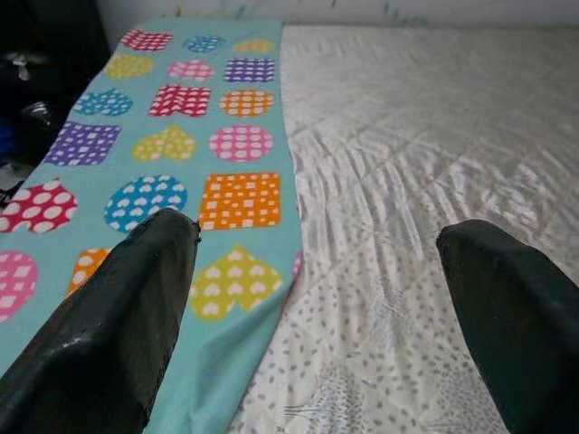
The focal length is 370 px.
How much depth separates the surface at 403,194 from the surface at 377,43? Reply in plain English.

Depth difference is 51.8 centimetres.

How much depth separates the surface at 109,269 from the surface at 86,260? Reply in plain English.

Depth difference is 46.8 centimetres.

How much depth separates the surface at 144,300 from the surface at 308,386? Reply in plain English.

Depth difference is 34.8 centimetres.

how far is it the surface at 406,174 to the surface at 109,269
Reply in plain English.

Looks like 68.0 centimetres.

